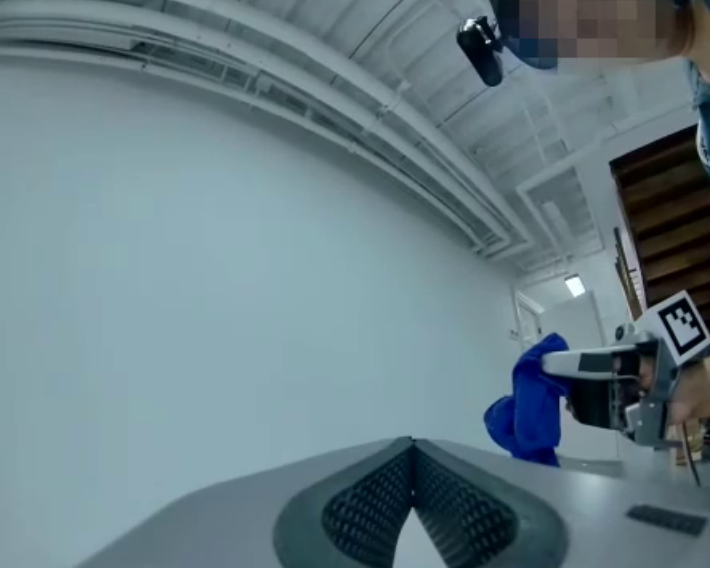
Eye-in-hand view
Prompt: Find the distance between the point at (558, 329) and the camera. Report lengths in meters. Roughly is fine. Digits only.
Response: 2.3

Prompt: distance from the point at (199, 243) to the point at (558, 329), in meters? Roughly is fine. Digits only.
Response: 3.4

Prompt: Out of the point at (601, 329) and the point at (233, 279), which is closer in?
Response: point at (233, 279)

Prompt: What is the depth value of the point at (199, 243), in meters? Roughly is fine. Digits only.
Response: 0.9

Prompt: Does the camera see the point at (582, 262) at a greater distance than the point at (297, 409)? True or false?
Response: True

